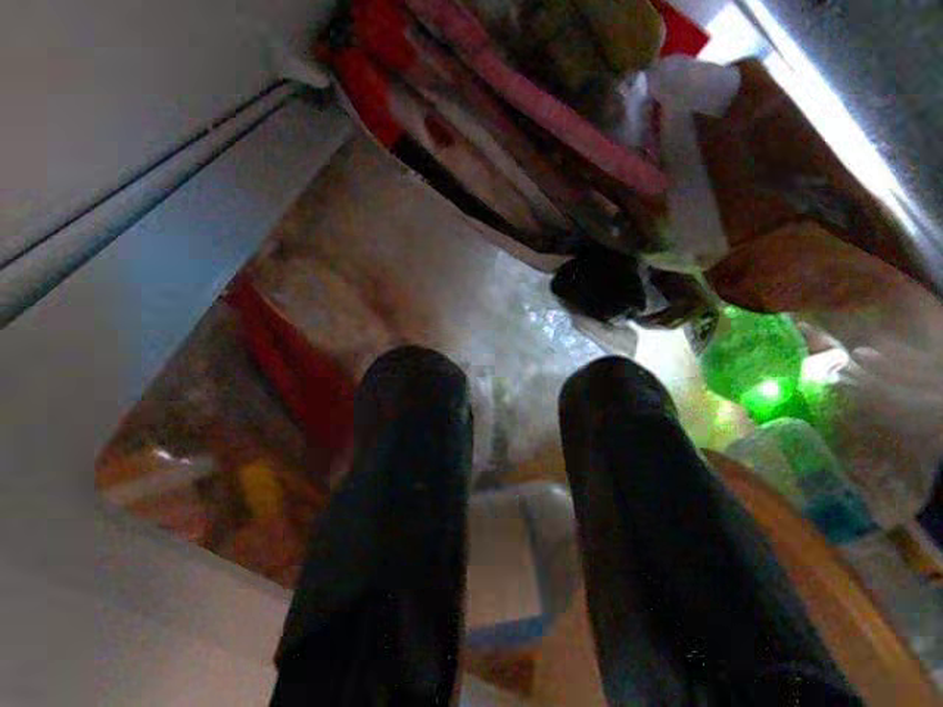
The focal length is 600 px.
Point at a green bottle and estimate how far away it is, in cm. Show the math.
Position in the image: (752, 352)
Edges: (702, 365), (800, 363)
Span in pixels = sqrt((800 - 702)**2 + (365 - 363)**2) = 98 px
True span ~ 6.3 cm
Depth = focal length * true span / span in pixels = 600 * 6.3 / 98 = 38.6 cm
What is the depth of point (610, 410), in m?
0.08
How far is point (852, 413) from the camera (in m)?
0.37
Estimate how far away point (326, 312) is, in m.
0.35
